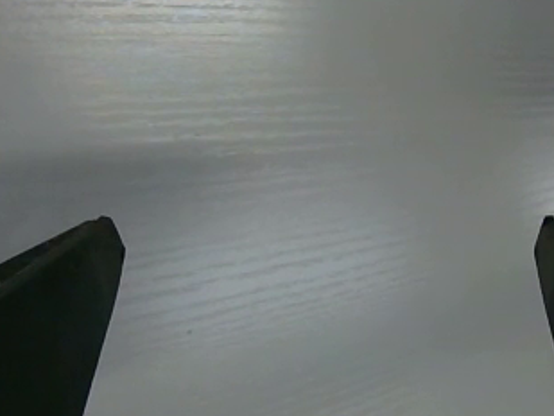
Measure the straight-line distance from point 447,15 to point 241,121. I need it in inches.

approx. 3.4 in

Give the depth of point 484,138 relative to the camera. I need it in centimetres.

approx. 26.4 cm

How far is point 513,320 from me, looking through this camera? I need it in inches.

approx. 11.8 in

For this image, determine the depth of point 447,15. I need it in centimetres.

approx. 24.1 cm

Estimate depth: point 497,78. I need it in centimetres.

approx. 25.9 cm

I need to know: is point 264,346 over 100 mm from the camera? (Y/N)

Y

